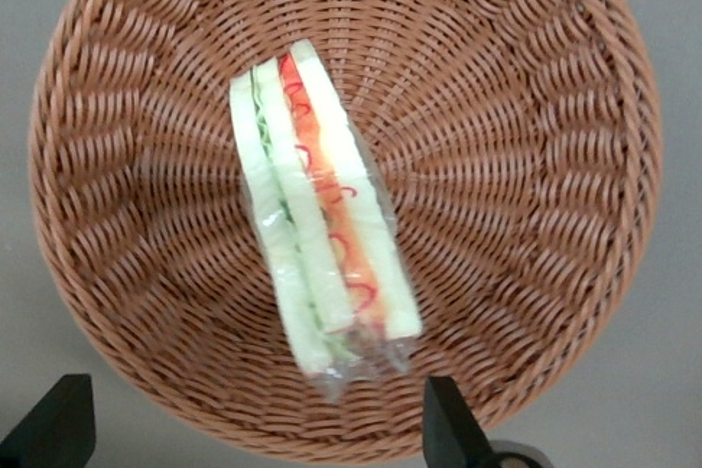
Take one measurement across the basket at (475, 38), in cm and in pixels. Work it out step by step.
Actual size ≈ 28.8 cm
Opposite edges: (31, 157), (659, 157)
Size in pixels = 659 − 31 = 628 px
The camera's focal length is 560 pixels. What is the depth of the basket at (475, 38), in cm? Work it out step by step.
Distance = focal length × actual size / size in pixels = 560 × 28.8 / 628 = 25.7 cm
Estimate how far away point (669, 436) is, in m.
0.346
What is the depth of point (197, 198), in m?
0.306
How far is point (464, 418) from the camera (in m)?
0.124
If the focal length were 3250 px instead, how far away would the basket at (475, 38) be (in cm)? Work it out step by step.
Distance = focal length × actual size / size in pixels = 3250 × 28.8 / 628 = 149.0 cm
